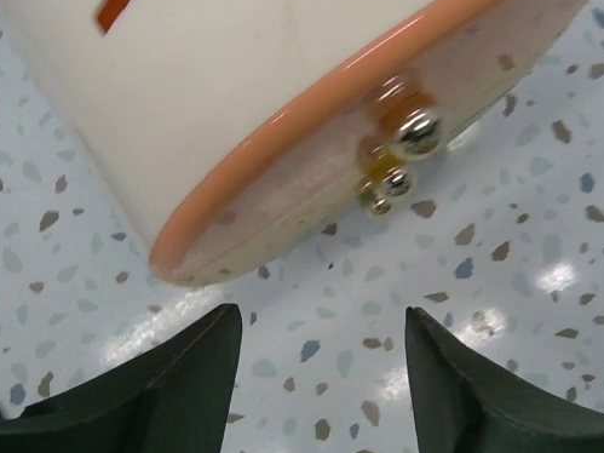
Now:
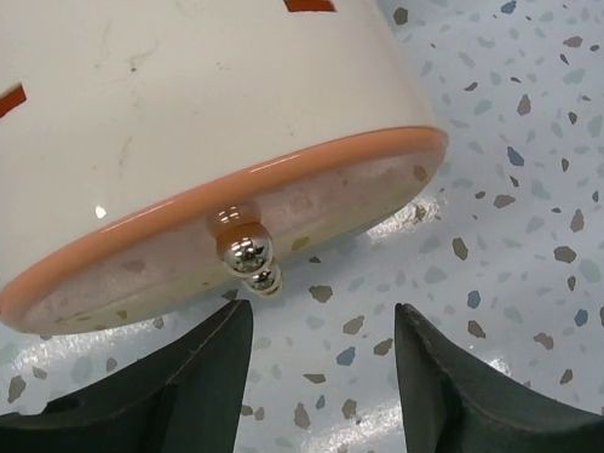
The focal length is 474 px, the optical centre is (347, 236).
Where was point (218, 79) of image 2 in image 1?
out of view
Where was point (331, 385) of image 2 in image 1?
[454, 302]
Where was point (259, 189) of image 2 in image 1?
[456, 25]
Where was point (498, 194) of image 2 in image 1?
[591, 64]
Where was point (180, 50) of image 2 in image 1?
out of view
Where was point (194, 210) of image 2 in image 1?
[388, 63]
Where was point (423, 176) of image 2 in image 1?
[565, 23]
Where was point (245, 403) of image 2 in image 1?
[371, 337]
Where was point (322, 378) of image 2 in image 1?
[444, 296]
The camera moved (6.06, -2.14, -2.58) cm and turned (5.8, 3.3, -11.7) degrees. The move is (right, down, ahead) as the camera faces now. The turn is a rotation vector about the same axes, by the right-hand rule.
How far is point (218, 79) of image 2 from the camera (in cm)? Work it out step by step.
Same point in image 1: out of view, so can't triangulate
Depth ~ 15.8 cm
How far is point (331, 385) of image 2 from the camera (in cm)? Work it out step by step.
Same point in image 1: (454, 302)
Lens distortion: small
Corrected for the turn = (454, 302) rotated by (-5.8, -3.3, 11.7) degrees = (407, 368)
Parallax in x = 407 - 331 = 76 px
Pixels from centre = 407 - 347 = 60 px
Depth = (focal length * move right - pixels from centre * move ahead) / parallax = (474 * 6.06 - 60 * (-2.58)) / 76 = (2872.44 - (-154.8)) / 76 = 3027.24 / 76 = 39.8 cm
